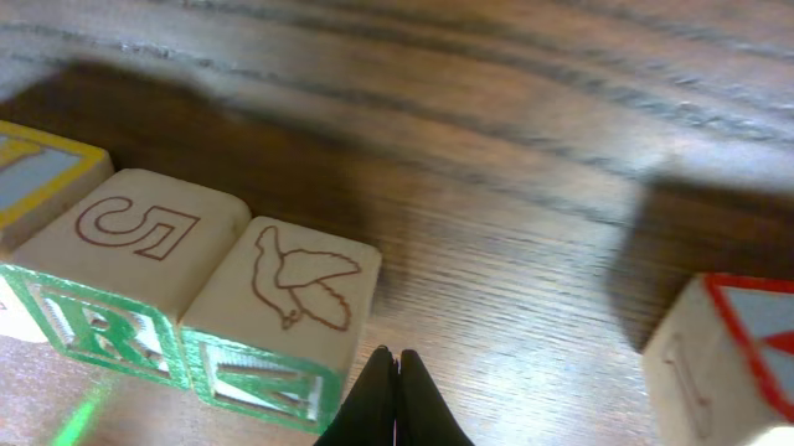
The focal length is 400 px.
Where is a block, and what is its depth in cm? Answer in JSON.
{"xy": [279, 309], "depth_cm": 7.3}
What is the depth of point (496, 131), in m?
0.067
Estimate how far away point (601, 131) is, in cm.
6.4
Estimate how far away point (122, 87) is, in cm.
7.5
